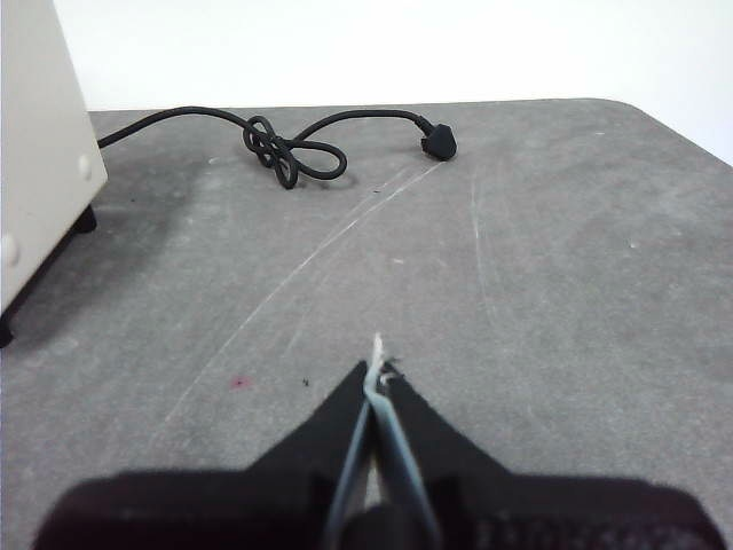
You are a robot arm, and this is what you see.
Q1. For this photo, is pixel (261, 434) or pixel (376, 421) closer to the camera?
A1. pixel (376, 421)

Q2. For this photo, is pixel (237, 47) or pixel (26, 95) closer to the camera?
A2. pixel (26, 95)

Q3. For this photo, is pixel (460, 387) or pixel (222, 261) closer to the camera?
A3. pixel (460, 387)

